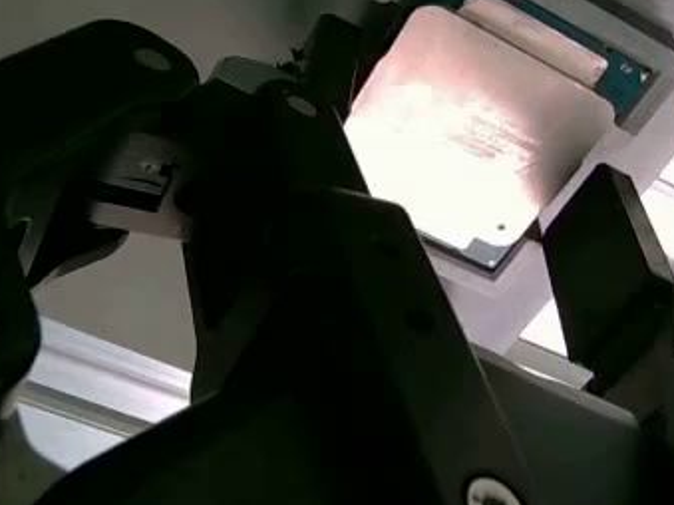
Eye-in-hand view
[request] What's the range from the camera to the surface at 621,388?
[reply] 112 mm.
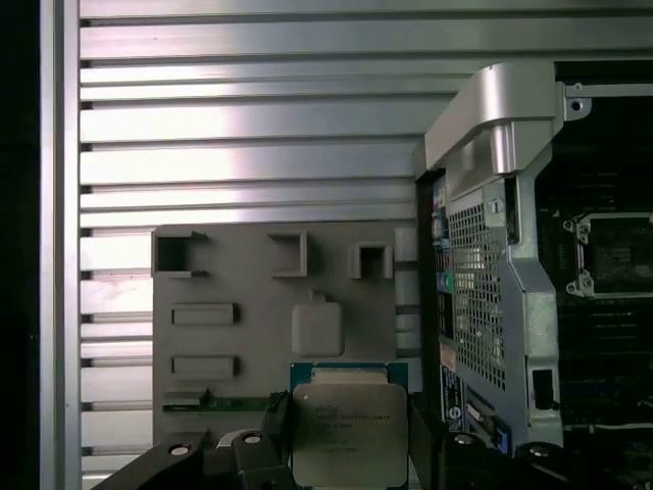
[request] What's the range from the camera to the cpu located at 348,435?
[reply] 149 mm.
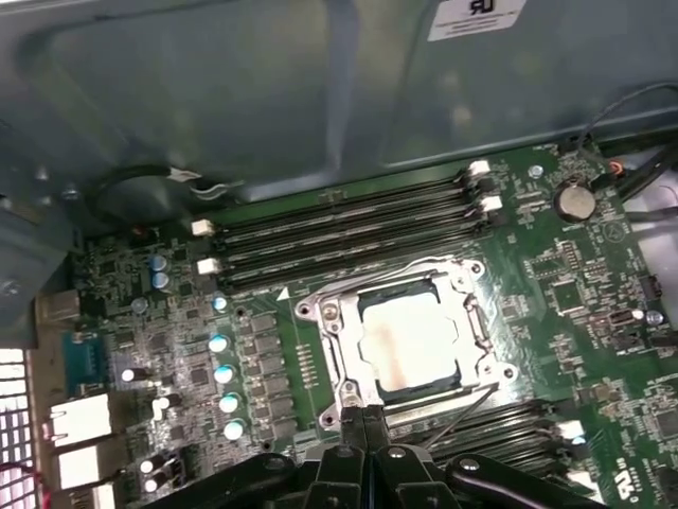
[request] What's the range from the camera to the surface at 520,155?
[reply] 244 mm.
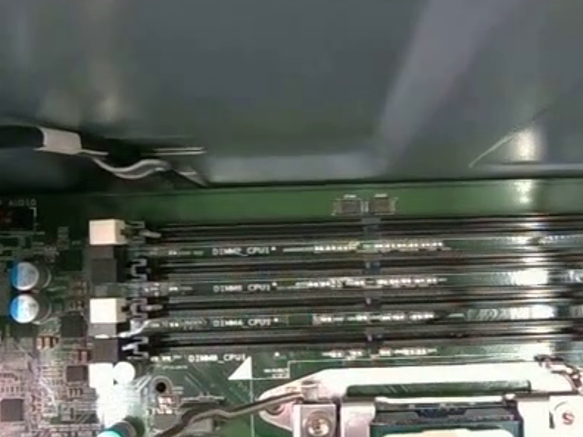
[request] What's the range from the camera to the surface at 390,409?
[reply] 159 mm.
